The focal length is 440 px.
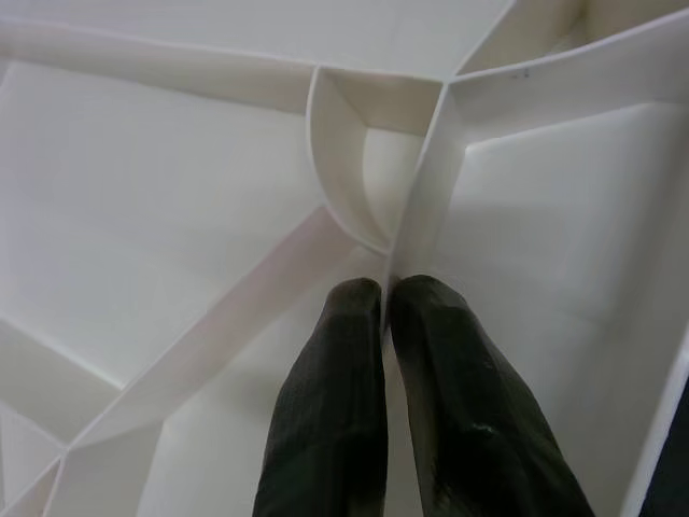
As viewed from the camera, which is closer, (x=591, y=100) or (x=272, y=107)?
(x=591, y=100)

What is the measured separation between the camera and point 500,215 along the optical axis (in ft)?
0.378

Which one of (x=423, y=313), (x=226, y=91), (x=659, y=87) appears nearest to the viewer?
(x=423, y=313)

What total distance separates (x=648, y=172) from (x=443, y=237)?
0.050 m

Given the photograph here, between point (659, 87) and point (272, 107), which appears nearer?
point (659, 87)

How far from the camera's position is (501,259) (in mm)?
117

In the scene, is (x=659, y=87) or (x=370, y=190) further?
(x=370, y=190)

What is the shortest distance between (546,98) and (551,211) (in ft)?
0.089

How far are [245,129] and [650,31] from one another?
11.7 centimetres

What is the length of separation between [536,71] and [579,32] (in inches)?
1.31

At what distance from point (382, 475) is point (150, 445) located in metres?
0.115

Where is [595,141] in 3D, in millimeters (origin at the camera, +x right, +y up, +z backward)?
(61, 28, -108)

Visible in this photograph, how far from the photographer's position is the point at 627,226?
0.102 m

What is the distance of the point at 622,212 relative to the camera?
0.338ft

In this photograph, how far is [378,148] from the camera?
134 mm

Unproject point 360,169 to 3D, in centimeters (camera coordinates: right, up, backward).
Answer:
(0.3, 2.6, -13.2)

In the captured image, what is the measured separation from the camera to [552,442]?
6.2 centimetres

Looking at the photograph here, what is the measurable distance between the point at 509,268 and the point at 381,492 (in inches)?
2.76

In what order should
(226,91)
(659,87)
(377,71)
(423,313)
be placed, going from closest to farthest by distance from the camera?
(423,313) → (659,87) → (377,71) → (226,91)

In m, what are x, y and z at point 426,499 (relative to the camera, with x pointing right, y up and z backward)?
(0.012, -0.037, -0.066)

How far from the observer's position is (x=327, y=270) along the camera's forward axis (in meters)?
0.128

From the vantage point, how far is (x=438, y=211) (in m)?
0.118

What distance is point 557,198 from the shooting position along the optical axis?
10.8 centimetres
